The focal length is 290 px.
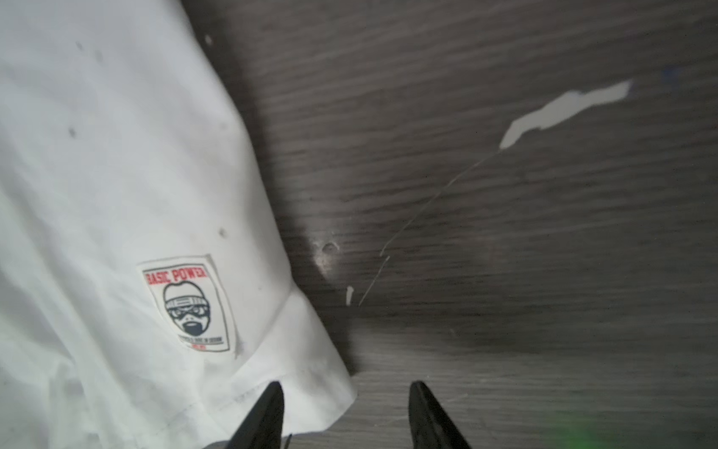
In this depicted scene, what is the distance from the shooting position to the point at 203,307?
0.11 m

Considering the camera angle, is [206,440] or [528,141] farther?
[206,440]

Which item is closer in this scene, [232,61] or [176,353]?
[232,61]

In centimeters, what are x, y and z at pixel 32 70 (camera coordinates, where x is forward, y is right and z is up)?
(8.6, -10.1, 4.5)

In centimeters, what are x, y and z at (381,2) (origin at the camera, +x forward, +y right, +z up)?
(8.3, 0.6, 5.9)

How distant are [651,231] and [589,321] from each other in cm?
3.3

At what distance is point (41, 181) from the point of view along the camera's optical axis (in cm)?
9.8

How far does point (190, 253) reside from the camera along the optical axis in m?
0.10

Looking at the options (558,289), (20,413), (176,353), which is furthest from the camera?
(20,413)

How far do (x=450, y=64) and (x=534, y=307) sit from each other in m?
0.08

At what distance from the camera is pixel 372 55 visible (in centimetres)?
8.7

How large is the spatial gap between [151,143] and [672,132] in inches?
5.96

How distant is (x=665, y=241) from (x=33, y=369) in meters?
0.27

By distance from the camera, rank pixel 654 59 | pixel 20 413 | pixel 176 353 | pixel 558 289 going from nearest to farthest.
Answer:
pixel 654 59 → pixel 558 289 → pixel 176 353 → pixel 20 413

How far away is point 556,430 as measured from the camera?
116mm

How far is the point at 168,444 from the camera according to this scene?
0.13m

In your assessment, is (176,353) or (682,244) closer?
(682,244)

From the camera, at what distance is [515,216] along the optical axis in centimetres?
9.5

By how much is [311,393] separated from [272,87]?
10.7 centimetres

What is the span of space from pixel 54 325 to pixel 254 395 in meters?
0.09

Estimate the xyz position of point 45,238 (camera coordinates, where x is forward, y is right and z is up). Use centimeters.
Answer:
(10.4, -11.9, -0.5)

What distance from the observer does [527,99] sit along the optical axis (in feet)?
0.28

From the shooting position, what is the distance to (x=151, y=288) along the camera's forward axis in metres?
0.11
